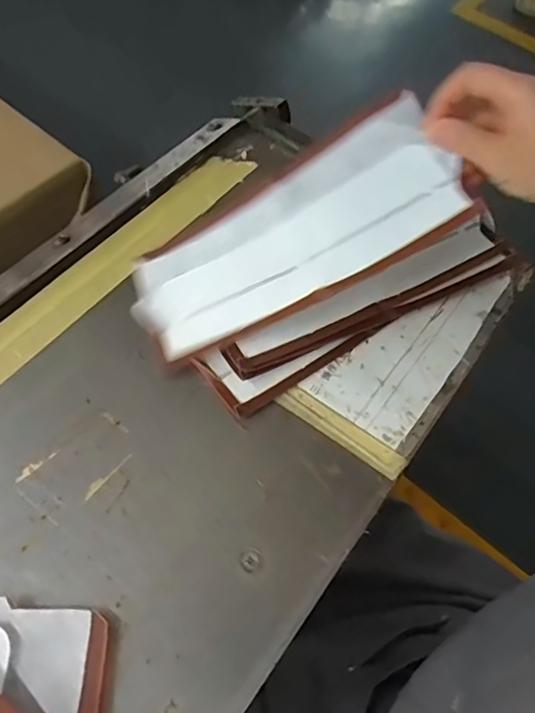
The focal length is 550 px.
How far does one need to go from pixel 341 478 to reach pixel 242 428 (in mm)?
70

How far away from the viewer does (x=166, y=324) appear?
38.4 cm

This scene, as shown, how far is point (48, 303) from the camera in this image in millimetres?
391

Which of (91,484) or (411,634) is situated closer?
(91,484)

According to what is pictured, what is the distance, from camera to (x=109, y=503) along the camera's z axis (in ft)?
1.08

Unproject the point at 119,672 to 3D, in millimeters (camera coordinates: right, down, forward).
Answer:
(-77, 164, 284)

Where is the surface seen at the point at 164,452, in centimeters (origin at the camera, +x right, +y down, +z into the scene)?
(-6.5, 6.1, 34.6)

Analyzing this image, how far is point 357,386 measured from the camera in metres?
0.38

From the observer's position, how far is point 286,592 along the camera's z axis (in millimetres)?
309

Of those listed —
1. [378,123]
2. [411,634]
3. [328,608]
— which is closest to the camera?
[378,123]

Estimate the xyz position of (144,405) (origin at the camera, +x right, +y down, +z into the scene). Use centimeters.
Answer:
(-8.1, 3.2, 35.9)

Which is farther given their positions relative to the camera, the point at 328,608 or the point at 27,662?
the point at 328,608

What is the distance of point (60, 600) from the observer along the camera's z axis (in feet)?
0.98

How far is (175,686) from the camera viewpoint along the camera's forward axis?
0.931 ft

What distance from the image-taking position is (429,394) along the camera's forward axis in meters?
0.38

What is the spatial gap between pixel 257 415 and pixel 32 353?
6.38 inches

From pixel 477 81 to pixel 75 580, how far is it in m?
0.37

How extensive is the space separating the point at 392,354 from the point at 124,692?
0.863 feet

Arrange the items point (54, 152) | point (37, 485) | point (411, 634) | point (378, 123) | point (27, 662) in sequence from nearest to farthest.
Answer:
point (27, 662) → point (37, 485) → point (378, 123) → point (411, 634) → point (54, 152)

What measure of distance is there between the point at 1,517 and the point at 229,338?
17.8 centimetres

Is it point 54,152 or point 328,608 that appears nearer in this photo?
point 328,608

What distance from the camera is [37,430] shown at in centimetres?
34.9

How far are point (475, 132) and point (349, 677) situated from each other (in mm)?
373
